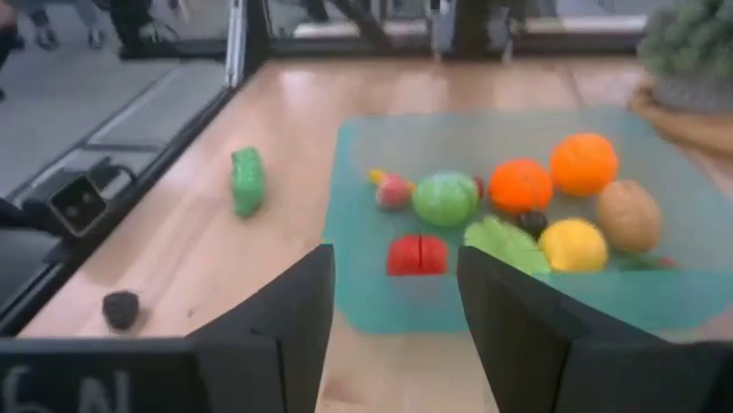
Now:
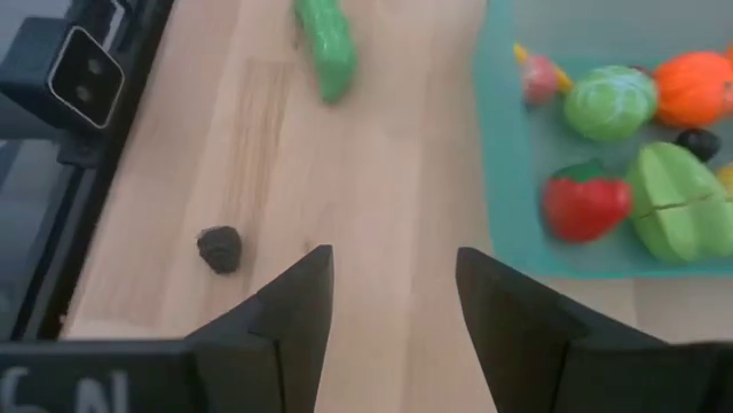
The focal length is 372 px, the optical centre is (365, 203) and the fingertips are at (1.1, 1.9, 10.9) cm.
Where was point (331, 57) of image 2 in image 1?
[242, 187]
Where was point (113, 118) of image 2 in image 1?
[91, 232]
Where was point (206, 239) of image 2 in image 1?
[109, 300]
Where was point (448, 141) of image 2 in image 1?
[323, 238]
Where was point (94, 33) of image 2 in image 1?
[97, 182]
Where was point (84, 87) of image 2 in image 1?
[74, 208]
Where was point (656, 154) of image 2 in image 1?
[480, 225]
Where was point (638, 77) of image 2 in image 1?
[459, 176]
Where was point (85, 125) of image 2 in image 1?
[66, 231]
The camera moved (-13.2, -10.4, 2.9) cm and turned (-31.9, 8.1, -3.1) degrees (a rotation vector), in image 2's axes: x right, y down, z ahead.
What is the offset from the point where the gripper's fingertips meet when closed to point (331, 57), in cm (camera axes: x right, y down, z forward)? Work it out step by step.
Match in image 1: (242, 187)
Lens distortion: small
Corrected for the turn = (242, 187) rotated by (31.9, -8.1, 3.1) degrees = (151, -73)
Shift in x = 151 - 331 = -180 px
Pixels from centre = 151 - 365 = -214 px
Depth = (focal length * move right - pixels from centre * move ahead) / shift = (372 * (-13.2) - (-214) * 2.9) / (-180) = (-4910.4 - (-620.6)) / (-180) = -4289.8 / (-180) = 23.8 cm
Right of the camera = (x - centre x) * depth / focal length = (331 - 365) * 23.8 / 372 = -2.2 cm
Down from the camera = (y - centre y) * depth / focal length = (57 - 203) * 23.8 / 372 = -9.3 cm
Offset = (right, down, depth) - fingertips = (-2.2, -9.3, 23.8) - (1.1, 1.9, 10.9) = (-3.3, -11.2, 12.9) cm
Would the fingertips close on that exact spot? no
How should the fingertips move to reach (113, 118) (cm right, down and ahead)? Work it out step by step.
Match in image 1: (91, 232)
Lens distortion: small
Corrected for the turn = (91, 232) rotated by (31.9, -8.1, 3.1) degrees = (-47, -25)
Shift in x = -47 - 113 = -160 px
Pixels from centre = -47 - 365 = -412 px
Depth = (focal length * move right - pixels from centre * move ahead) / shift = (372 * (-13.2) - (-412) * 2.9) / (-160) = (-4910.4 - (-1194.8)) / (-160) = -3715.6 / (-160) = 23.2 cm
Right of the camera ≈ -15.9 cm
Down from the camera ≈ -5.3 cm
Offset = (right, down, depth) - fingertips = (-15.9, -5.3, 23.2) - (1.1, 1.9, 10.9) = (-17.0, -7.2, 12.3) cm
Would the fingertips close on that exact spot? no
